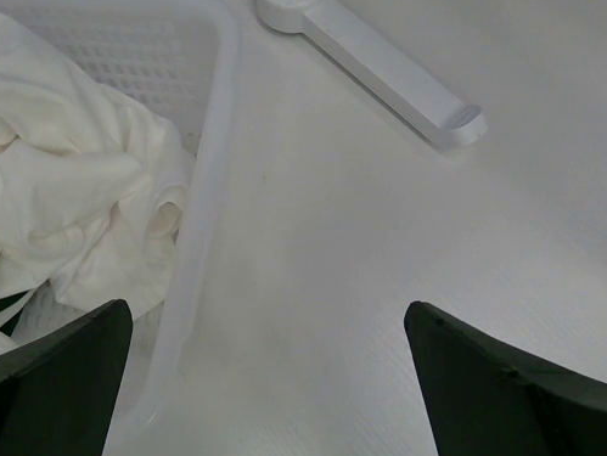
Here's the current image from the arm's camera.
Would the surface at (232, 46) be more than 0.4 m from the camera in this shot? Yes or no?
No.
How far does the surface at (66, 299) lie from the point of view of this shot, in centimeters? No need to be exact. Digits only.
33
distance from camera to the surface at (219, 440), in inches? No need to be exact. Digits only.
12
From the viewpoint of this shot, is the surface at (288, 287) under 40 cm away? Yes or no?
Yes.
